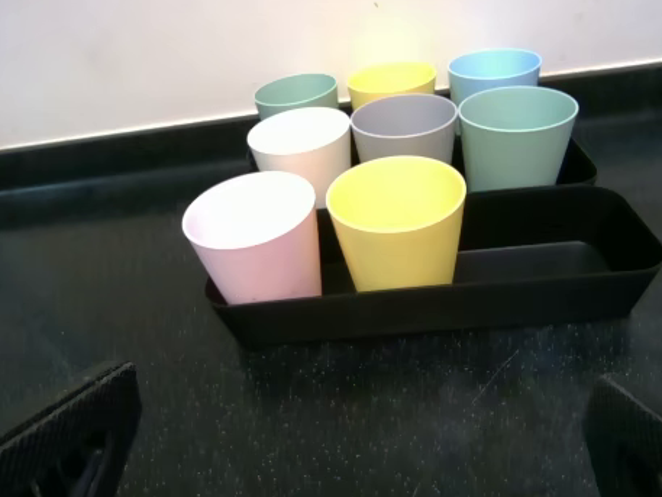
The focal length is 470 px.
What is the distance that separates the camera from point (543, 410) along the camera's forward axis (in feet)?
0.782

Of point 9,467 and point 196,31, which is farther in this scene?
point 196,31

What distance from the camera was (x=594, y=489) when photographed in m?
0.204

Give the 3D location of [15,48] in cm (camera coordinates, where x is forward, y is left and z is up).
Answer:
(51.2, 34.2, 21.7)

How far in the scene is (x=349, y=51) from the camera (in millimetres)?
489

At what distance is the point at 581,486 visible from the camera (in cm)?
20.7

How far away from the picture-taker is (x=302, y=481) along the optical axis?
0.229 meters

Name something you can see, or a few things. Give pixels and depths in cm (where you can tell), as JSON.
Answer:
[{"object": "black tray", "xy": [609, 265]}, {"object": "stored cups", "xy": [394, 215], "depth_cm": 32.5}]

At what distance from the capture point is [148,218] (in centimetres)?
46.4

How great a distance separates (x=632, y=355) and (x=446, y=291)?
4.25 inches

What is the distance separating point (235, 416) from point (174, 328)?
0.314 feet

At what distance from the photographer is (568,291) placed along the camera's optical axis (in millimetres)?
260

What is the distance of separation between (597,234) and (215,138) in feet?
1.320

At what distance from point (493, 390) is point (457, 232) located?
8.9 centimetres

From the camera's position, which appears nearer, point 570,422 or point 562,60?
point 570,422

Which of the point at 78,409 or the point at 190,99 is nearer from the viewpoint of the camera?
the point at 78,409

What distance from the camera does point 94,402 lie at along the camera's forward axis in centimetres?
8.3

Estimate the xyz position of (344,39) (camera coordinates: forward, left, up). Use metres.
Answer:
(0.482, -0.014, 0.215)
